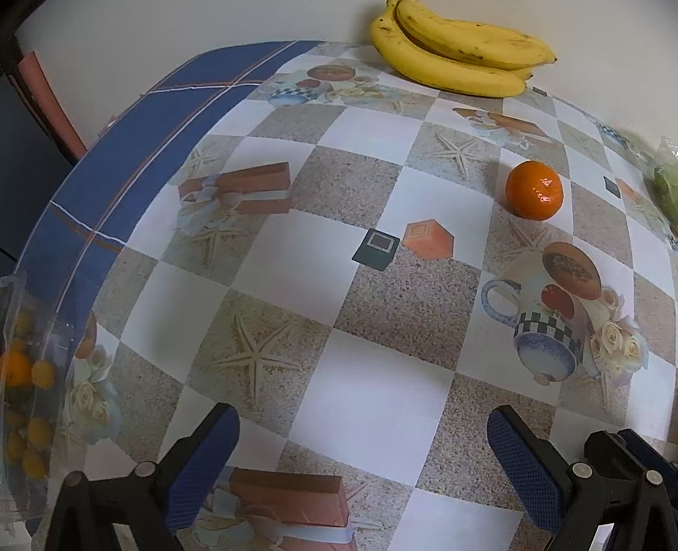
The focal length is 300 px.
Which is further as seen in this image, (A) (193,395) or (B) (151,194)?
(B) (151,194)

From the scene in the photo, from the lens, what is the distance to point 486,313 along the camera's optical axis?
0.148 metres

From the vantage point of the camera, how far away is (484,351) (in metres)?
0.139

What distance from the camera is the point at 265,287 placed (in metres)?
0.165

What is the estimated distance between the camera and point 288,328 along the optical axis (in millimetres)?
154

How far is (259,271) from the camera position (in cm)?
17.0

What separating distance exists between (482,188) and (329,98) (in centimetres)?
16.3

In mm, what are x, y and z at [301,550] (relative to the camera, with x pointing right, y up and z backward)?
(-22, -133, -100)

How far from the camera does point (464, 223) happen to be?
0.174 metres

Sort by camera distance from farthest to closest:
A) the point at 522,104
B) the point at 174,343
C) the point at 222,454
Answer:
the point at 522,104 > the point at 174,343 > the point at 222,454

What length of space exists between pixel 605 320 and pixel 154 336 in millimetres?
292

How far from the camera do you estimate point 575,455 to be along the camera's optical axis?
0.105 metres

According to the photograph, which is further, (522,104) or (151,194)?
(522,104)

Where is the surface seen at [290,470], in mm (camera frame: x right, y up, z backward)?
(-25, -92, -121)

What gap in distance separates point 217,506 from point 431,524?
111mm

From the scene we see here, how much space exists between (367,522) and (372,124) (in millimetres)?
268

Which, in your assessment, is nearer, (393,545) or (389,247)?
(393,545)

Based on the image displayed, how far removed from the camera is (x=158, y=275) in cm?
17.8

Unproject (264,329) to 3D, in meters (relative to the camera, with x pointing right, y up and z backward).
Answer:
(-0.040, -0.028, -0.155)

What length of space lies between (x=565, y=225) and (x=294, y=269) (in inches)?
7.52

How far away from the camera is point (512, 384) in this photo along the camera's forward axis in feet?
0.426

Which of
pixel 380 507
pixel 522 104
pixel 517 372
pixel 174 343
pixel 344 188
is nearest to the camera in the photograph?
pixel 380 507

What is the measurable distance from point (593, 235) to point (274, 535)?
286 millimetres
